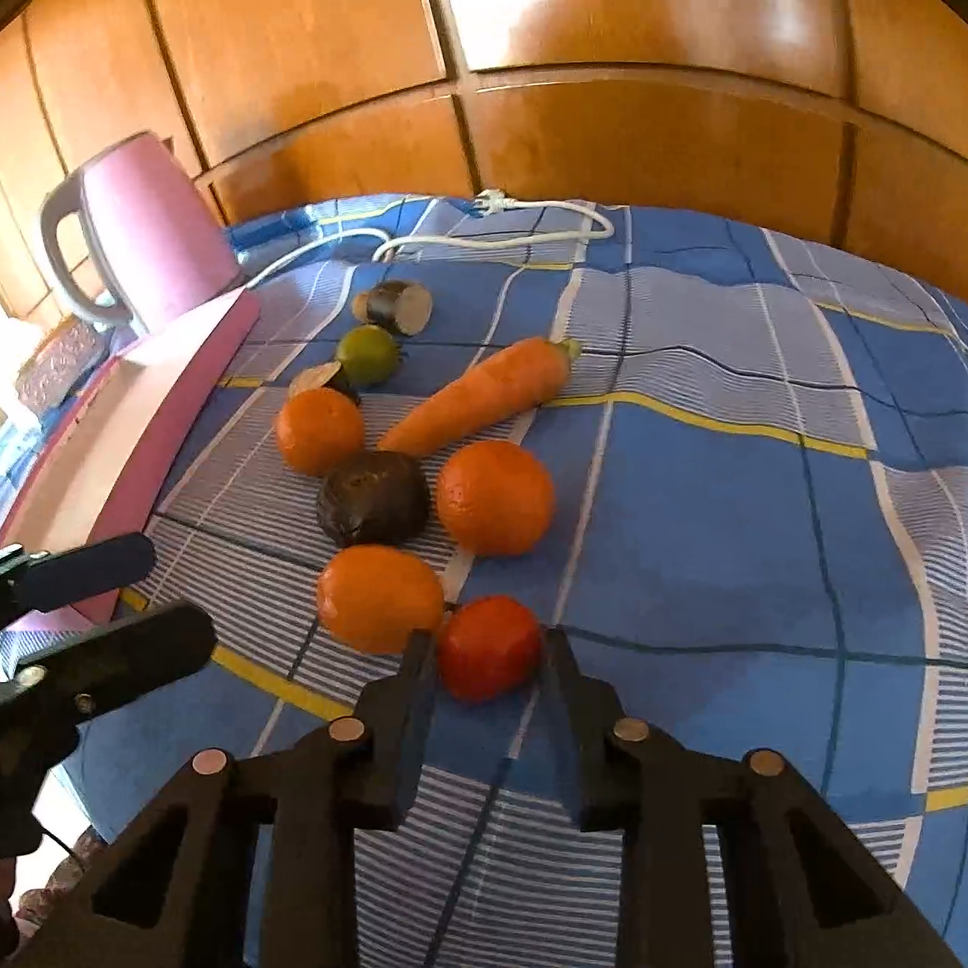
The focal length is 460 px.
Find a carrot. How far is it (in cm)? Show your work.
Pixel: (482, 397)
Edge pixels: (467, 369), (493, 425)
Size in pixels = √((493 - 467)² + (425 - 369)²) = 62 px
Actual size ≈ 2.7 cm
Distance from the camera = focal length × actual size / size in pixels = 460 × 2.7 / 62 = 20.0 cm
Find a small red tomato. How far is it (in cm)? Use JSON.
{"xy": [490, 646], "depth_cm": 11.5}
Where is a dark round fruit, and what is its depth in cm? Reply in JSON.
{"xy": [372, 497], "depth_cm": 15.6}
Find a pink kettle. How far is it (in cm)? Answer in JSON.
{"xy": [140, 238], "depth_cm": 28.5}
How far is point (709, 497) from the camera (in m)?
0.16
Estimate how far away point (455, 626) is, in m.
0.12
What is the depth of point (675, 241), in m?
0.29
